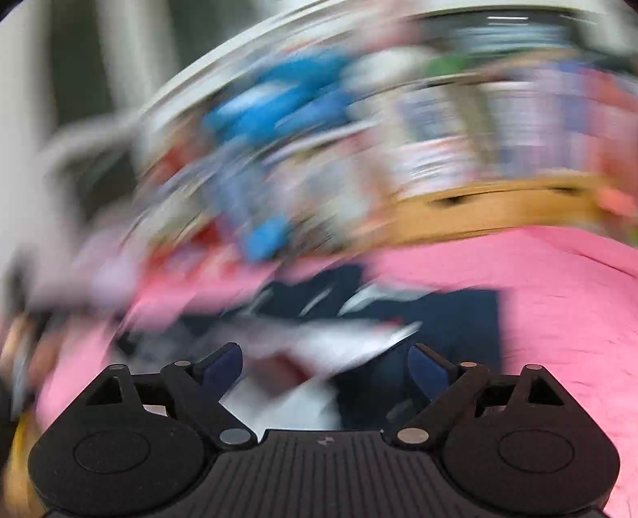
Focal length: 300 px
depth to the surface at 278,28: 61.4 centimeters
distant one of the surface at 564,326, the surface at 347,212: the surface at 347,212
the surface at 418,57 camera depth: 48.8 centimeters
